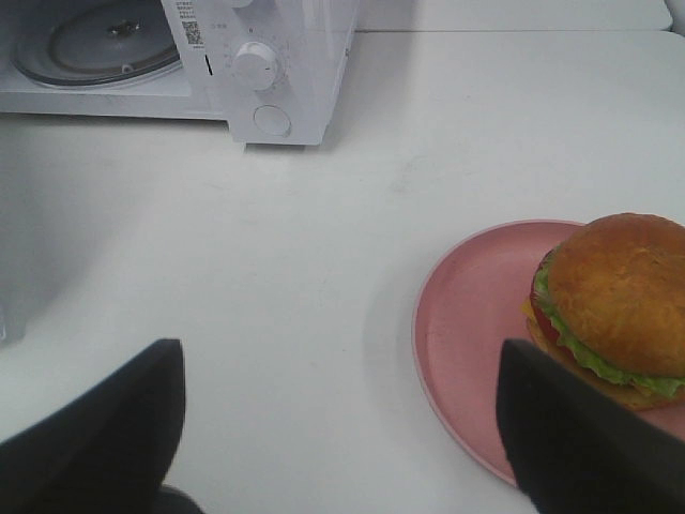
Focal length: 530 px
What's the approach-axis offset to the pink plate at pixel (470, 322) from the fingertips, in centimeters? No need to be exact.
24 centimeters
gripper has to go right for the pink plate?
Yes
